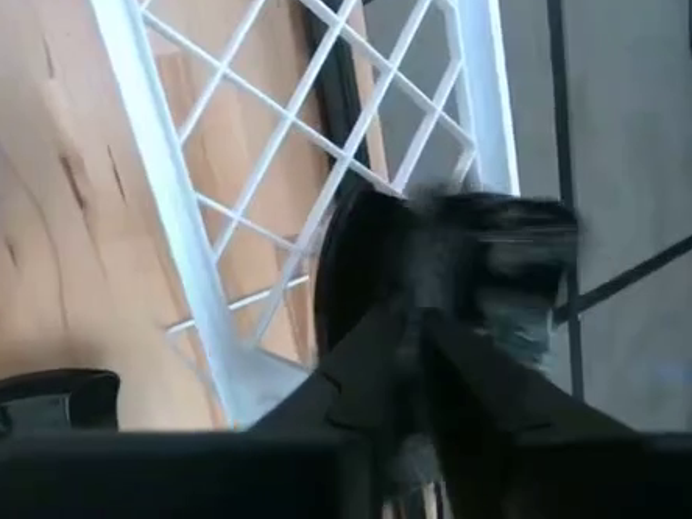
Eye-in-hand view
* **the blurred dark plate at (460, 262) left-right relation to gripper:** Right.
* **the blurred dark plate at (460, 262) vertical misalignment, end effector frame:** Up: 0.5 inches.
